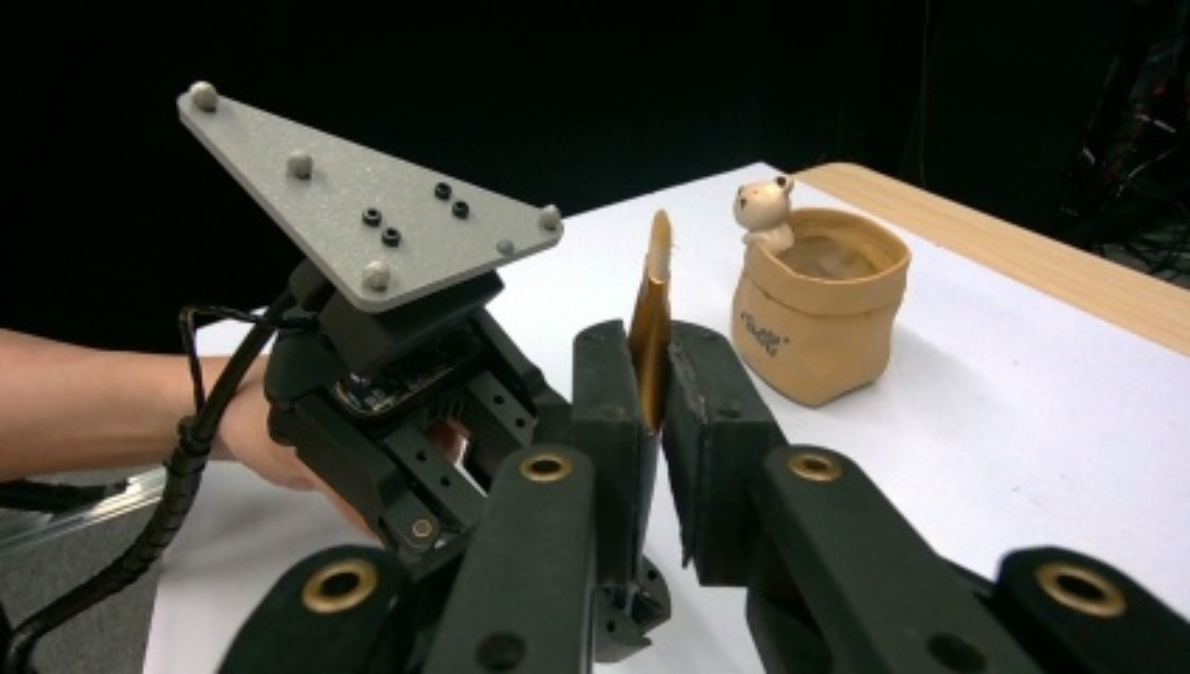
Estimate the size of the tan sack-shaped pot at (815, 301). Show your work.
True span ≈ 10.2 cm
Edges: (795, 399), (838, 210)
Apparent span = √((838 - 795)² + (399 - 210)²) = 194 px
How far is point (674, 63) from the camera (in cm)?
101.4
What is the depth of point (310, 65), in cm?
77.4
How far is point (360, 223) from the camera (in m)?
0.139
